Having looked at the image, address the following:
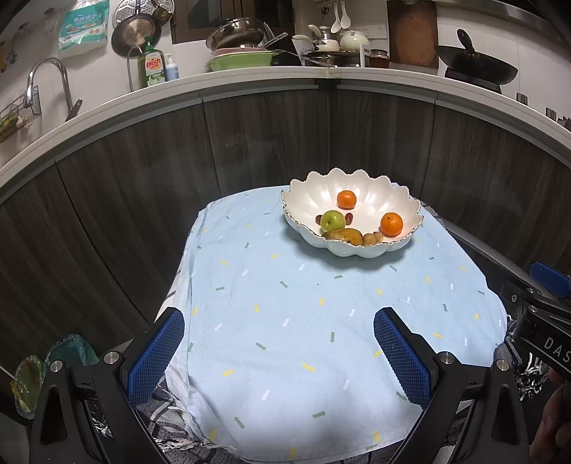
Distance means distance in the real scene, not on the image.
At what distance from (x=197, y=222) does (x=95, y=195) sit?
27.7 cm

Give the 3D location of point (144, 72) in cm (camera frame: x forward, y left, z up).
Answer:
(62.9, 55.2, 64.8)

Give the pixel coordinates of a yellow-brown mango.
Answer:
(342, 235)

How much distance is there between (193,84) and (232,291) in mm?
467

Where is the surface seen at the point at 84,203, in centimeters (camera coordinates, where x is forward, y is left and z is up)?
(40.0, 48.2, 7.7)

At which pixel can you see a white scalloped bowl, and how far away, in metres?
(402, 198), 0.459 metres

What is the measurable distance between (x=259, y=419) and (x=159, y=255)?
0.550 m

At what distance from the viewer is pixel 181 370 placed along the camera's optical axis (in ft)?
0.761

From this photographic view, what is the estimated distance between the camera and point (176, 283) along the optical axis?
0.369 metres

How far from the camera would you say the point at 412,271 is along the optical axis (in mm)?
356

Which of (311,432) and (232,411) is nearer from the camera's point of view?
(311,432)

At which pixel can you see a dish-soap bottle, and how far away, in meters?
(152, 67), 0.635 meters

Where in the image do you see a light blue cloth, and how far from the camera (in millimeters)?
(319,326), 294 millimeters

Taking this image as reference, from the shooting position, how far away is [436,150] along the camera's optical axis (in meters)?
0.490

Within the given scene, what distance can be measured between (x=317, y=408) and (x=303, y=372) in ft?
0.160

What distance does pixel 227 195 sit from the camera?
0.661m

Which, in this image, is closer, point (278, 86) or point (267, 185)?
point (278, 86)

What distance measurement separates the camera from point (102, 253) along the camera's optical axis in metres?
0.479

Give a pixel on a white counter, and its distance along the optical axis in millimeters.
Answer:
[244,79], 497 millimeters

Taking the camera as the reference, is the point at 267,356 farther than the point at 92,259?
No

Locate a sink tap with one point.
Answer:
(66, 81)

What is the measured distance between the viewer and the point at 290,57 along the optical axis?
0.951 meters

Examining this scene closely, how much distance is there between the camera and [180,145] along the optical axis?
50.6 centimetres
